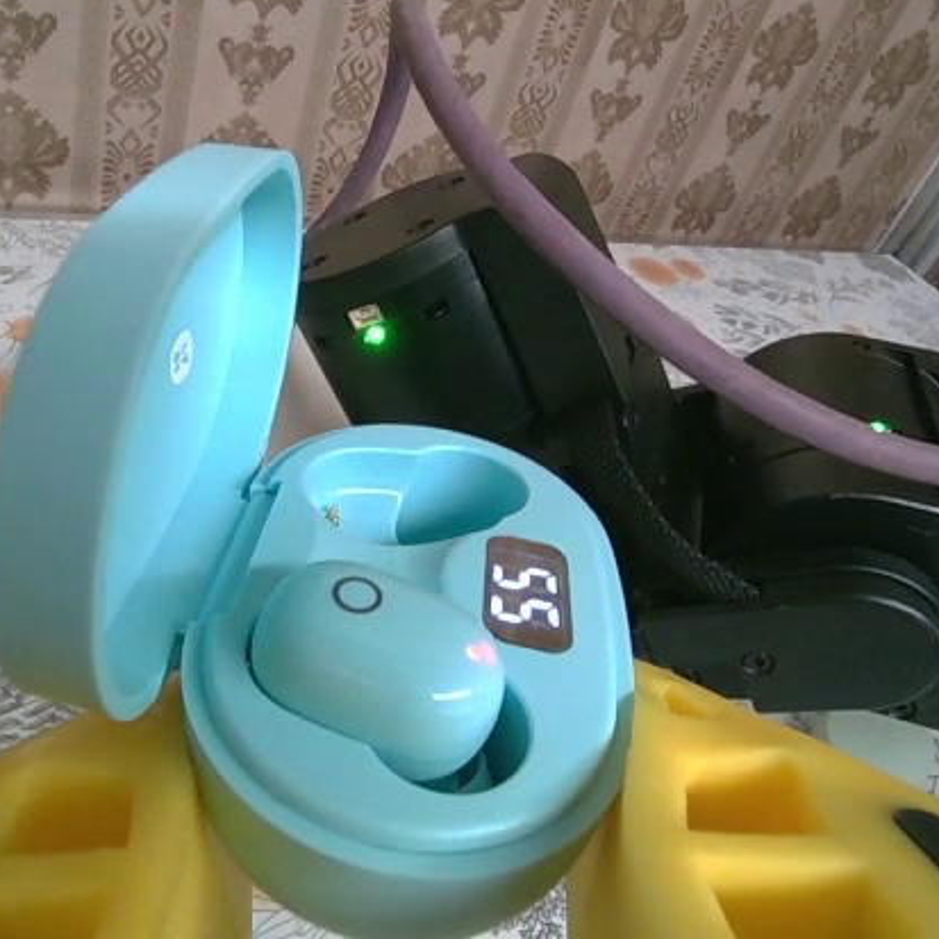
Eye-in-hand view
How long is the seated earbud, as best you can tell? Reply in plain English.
2.0 cm.
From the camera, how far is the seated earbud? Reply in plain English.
I'd say 6.7 cm.
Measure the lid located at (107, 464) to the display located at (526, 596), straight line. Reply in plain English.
It comes to 4.5 cm.
